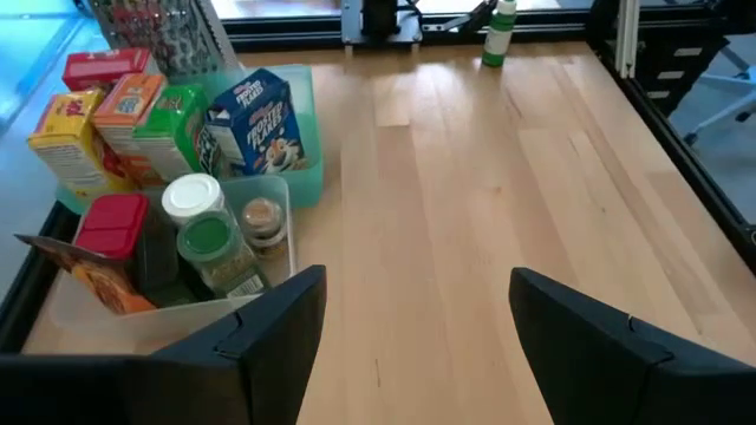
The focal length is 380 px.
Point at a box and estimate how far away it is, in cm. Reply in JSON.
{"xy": [253, 128], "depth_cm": 36.1}
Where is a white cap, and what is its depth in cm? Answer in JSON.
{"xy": [193, 195], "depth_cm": 30.3}
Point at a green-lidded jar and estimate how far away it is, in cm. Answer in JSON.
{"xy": [214, 248], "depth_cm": 27.7}
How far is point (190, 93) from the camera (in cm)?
35.3
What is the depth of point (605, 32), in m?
0.625
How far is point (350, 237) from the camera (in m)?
0.412
